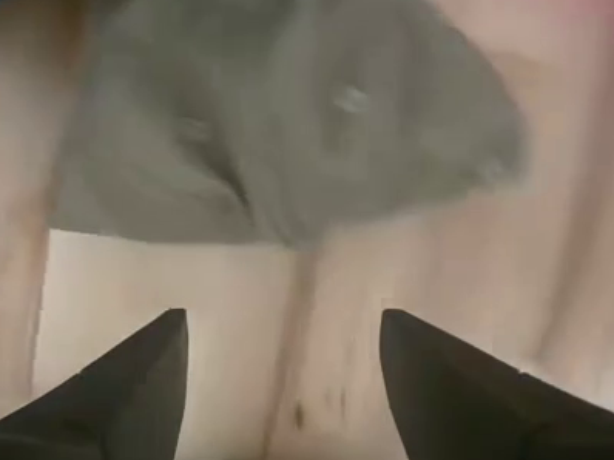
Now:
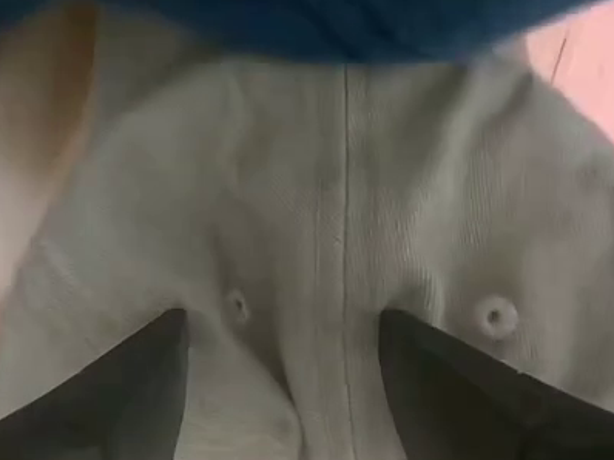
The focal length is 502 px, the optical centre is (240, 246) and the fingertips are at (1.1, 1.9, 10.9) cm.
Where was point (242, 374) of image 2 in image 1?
[200, 177]
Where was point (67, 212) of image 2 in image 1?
[87, 93]
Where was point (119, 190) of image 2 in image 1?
[120, 72]
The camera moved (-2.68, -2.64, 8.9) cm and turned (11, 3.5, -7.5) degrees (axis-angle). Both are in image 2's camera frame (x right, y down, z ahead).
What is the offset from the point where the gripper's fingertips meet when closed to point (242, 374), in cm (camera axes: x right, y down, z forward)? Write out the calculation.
Match in image 1: (200, 177)
Lens distortion: small
Without the rotation = (200, 177) rotated by (-11, -3.5, 7.5) degrees = (172, 267)
Shift in y = 267 − 374 = -107 px
Pixels from centre = 267 − 246 = 21 px
Depth = (focal length × move down − pixels from centre × move ahead) / shift = (502 × (-2.64) − 21 × 8.9) / (-107) = (-1325.28 − 186.9) / (-107) = -1512.18 / (-107) = 14.1 cm
Right of the camera = (x − centre x) × depth / focal length = (242 − 240) × 14.1 / 502 = 0.1 cm
Down from the camera = (y − centre y) × depth / focal length = (374 − 246) × 14.1 / 502 = 3.6 cm
From the fingertips = (right, down, depth) − fingertips = (0.1, 3.6, 14.1) − (1.1, 1.9, 10.9) = (-1.0, 1.7, 3.2) cm
Between the fingers? no
